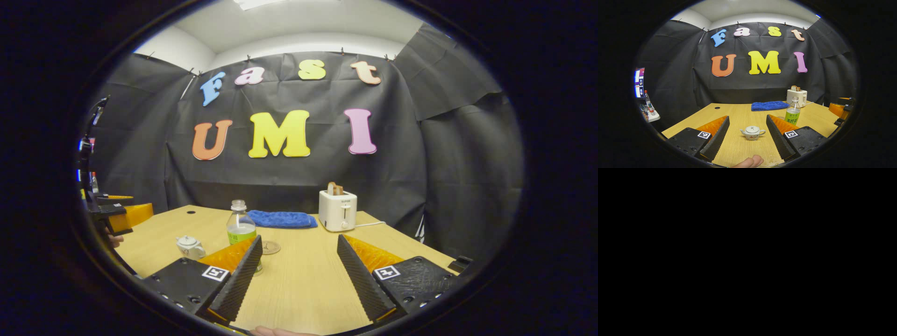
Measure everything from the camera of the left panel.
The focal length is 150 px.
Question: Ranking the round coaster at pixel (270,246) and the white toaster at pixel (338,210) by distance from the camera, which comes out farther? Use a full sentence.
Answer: Between the round coaster at pixel (270,246) and the white toaster at pixel (338,210), the more distant from the lens is the white toaster.

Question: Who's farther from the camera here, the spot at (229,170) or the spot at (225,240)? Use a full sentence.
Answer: Out of the spot at (229,170) and the spot at (225,240), the one further from the camera is the spot at (229,170).

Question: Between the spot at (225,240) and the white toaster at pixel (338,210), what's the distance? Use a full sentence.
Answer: The white toaster at pixel (338,210) lies at a distance from the spot at (225,240) of about 431 mm.

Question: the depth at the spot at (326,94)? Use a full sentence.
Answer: Measured from the camera, the spot at (326,94) is 825 mm away.

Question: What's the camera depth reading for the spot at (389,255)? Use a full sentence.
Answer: Along the camera's viewing axis, the spot at (389,255) is 83 mm out.

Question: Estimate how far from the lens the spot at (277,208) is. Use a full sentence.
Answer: Looking through the camera, the spot at (277,208) is about 797 mm away.

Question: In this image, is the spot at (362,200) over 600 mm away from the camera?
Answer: yep

